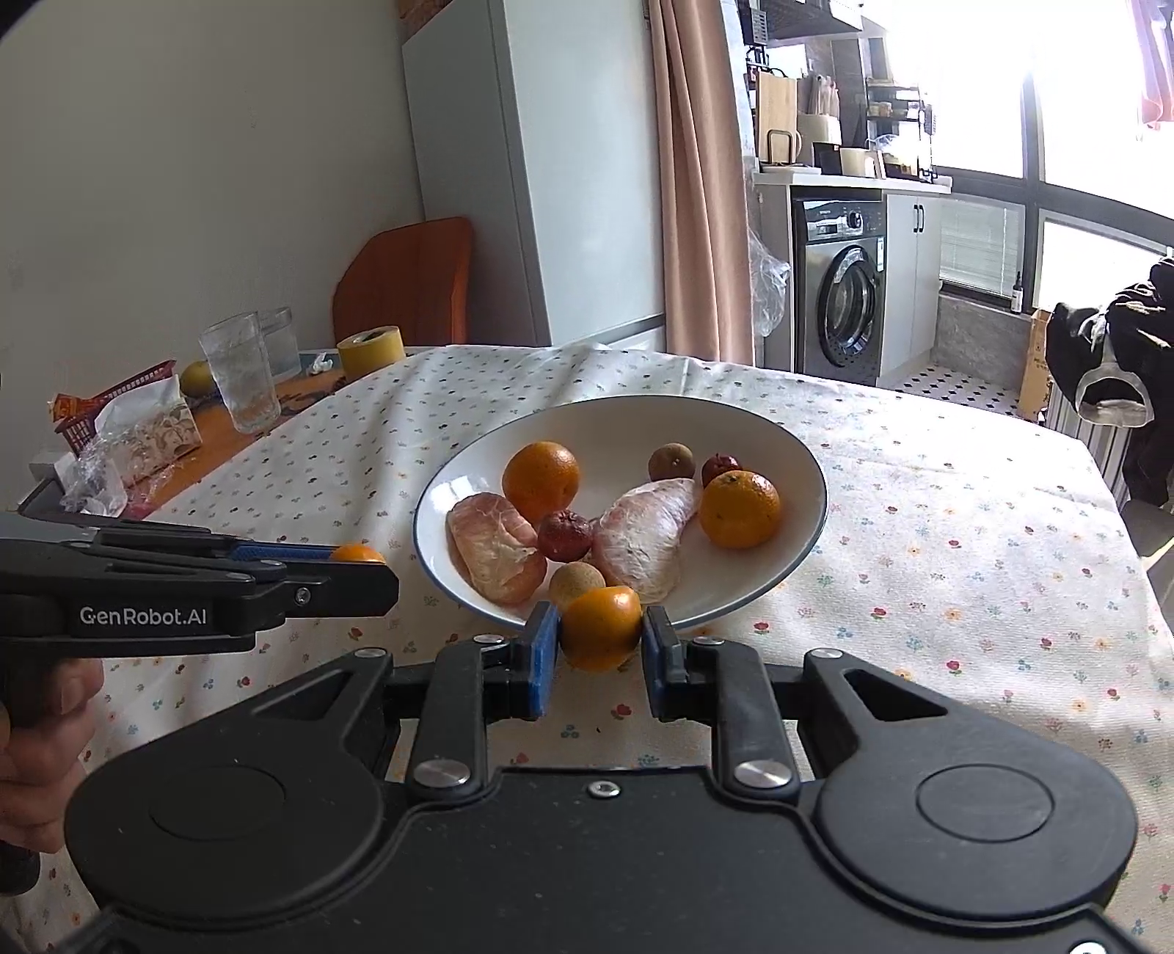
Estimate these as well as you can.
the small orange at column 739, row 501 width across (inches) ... 1.6
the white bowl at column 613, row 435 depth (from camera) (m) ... 0.349
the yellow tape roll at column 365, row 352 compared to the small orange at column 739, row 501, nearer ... small orange
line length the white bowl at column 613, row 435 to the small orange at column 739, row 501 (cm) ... 11.9
